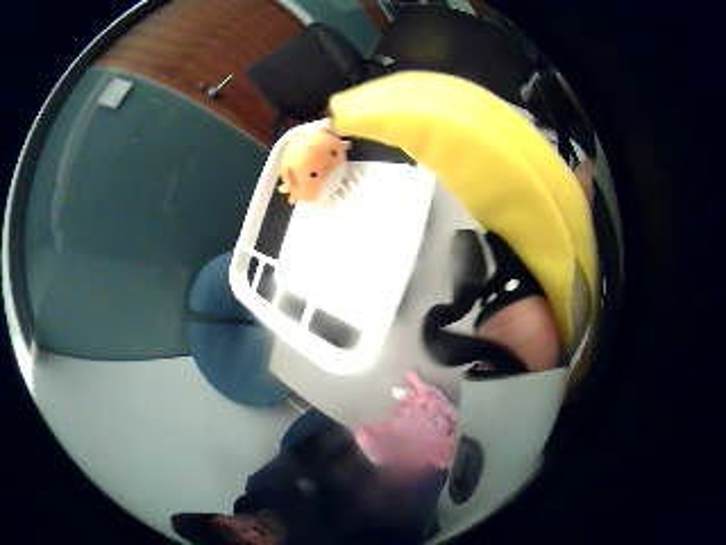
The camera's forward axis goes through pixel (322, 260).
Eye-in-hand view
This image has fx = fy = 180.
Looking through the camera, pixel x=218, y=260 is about 904 mm away.
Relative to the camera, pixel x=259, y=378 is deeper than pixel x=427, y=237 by 597 mm.
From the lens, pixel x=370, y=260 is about 294 mm away.
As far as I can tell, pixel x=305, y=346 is 210 mm from the camera.
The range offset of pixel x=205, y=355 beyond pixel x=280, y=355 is 504 mm.
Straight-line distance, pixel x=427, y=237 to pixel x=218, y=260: 993 mm.
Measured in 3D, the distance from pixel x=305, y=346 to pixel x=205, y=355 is 1118 mm.
